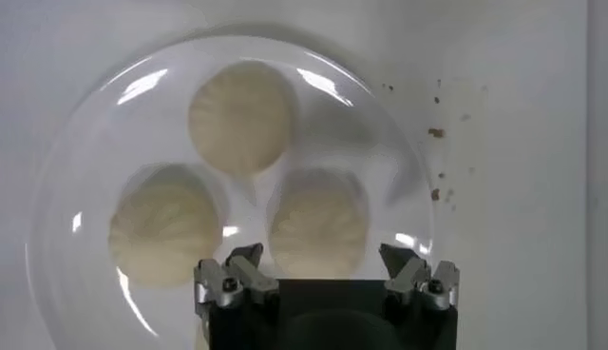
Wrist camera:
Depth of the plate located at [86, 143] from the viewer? From the lens, the plate located at [86, 143] is about 236 millimeters away.
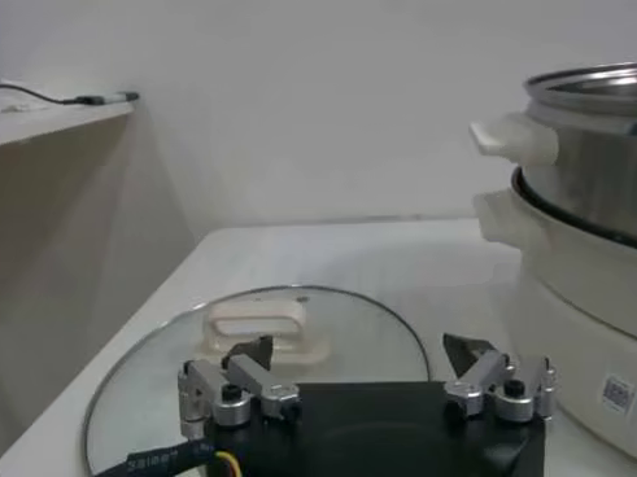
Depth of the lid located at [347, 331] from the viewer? From the lens, the lid located at [347, 331] is about 418 millimeters away.
